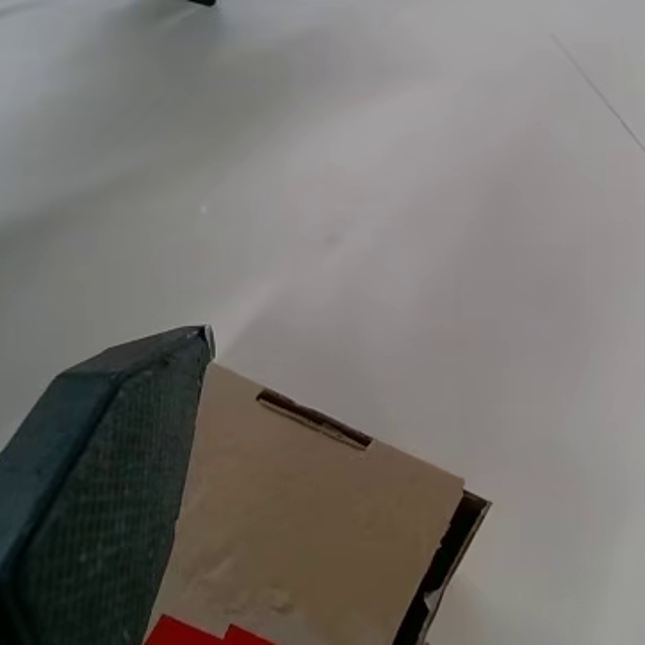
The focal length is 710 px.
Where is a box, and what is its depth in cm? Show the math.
Pixel: (323, 540)
Edges: (259, 637), (352, 430)
Apparent size = sqrt((352 - 259)^2 + (637 - 430)^2) = 227 px
Actual size ≈ 4.0 cm
Distance = focal length * actual size / apparent size = 710 * 4.0 / 227 = 12.5 cm
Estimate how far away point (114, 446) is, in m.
0.070
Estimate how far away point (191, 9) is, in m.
0.422
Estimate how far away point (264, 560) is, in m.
0.126
